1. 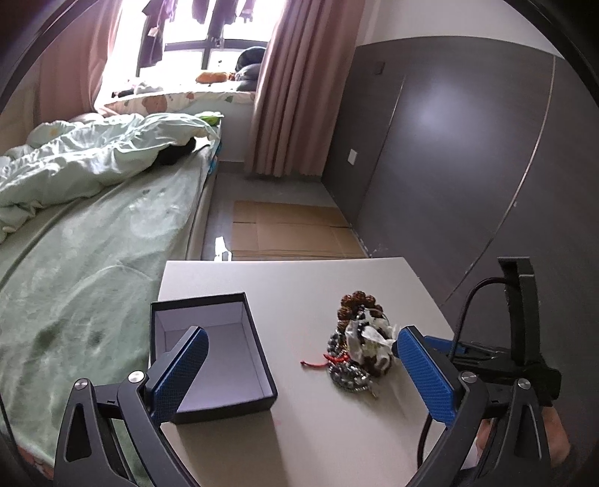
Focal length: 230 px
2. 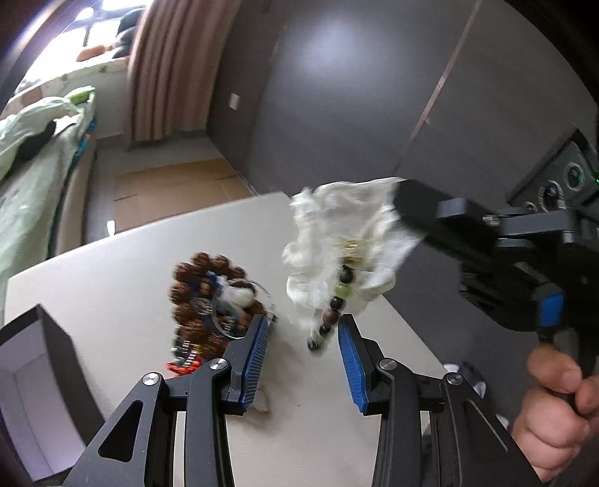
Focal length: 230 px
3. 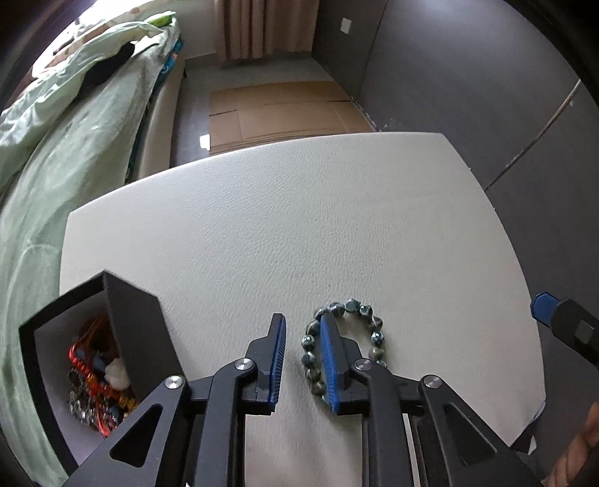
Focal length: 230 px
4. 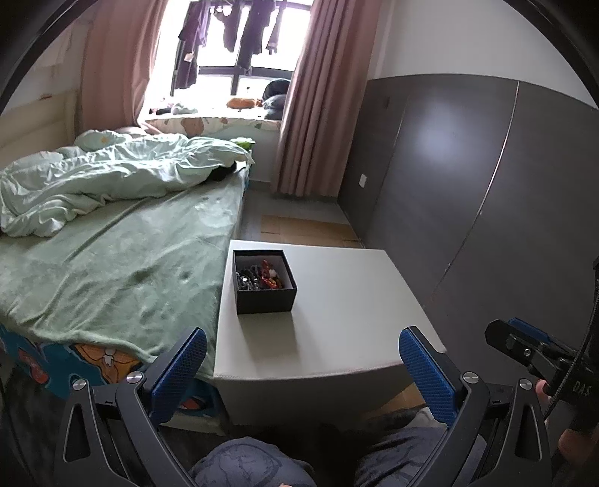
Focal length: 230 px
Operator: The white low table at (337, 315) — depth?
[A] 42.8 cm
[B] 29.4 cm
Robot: [A]
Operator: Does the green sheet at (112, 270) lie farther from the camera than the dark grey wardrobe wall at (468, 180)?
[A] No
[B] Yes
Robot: [A]
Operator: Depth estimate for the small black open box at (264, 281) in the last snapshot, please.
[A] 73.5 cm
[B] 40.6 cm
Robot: [B]
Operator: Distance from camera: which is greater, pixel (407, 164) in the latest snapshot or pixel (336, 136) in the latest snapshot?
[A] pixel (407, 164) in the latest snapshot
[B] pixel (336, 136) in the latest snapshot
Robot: [B]
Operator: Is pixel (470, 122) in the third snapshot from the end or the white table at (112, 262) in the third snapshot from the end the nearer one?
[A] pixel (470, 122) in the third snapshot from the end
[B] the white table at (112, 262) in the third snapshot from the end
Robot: [B]
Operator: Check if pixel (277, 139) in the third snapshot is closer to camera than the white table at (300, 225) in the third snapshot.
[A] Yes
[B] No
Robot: [B]
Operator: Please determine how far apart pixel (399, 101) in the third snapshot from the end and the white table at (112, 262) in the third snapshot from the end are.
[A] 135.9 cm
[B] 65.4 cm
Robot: [B]
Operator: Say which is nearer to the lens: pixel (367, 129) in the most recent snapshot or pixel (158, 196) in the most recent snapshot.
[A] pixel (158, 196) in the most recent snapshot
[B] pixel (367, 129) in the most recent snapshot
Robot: [A]
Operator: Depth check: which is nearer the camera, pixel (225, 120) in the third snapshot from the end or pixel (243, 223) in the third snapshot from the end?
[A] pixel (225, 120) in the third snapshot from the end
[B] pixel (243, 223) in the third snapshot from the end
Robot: [B]
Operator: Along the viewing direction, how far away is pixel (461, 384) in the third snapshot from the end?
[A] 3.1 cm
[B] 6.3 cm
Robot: [B]
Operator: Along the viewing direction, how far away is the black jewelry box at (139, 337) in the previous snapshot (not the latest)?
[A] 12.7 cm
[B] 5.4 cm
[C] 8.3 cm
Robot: [C]
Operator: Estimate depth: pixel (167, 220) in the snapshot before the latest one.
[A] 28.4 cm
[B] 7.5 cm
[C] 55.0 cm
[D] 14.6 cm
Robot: [D]
